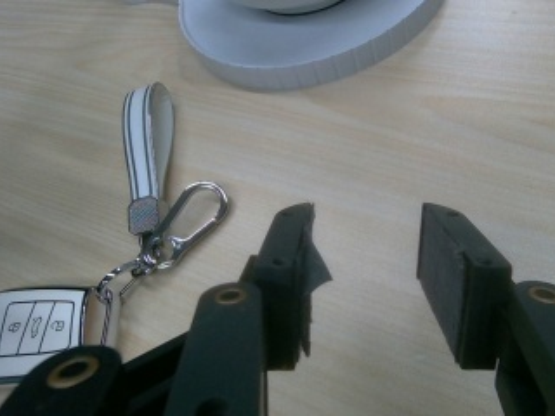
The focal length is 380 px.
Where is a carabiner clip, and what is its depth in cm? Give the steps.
Position in the image: (153, 259)
Edge pixels: (147, 272), (219, 185)
Apparent size = √((219 − 147)² + (272 − 185)²) = 113 px
Physical size ≈ 4.9 cm
Distance = focal length × physical size ÷ apparent size = 380 × 4.9 ÷ 113 = 16.5 cm
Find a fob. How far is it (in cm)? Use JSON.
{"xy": [37, 321], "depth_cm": 15.3}
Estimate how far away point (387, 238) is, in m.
0.153
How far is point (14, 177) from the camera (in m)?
0.220
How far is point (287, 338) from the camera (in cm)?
7.5
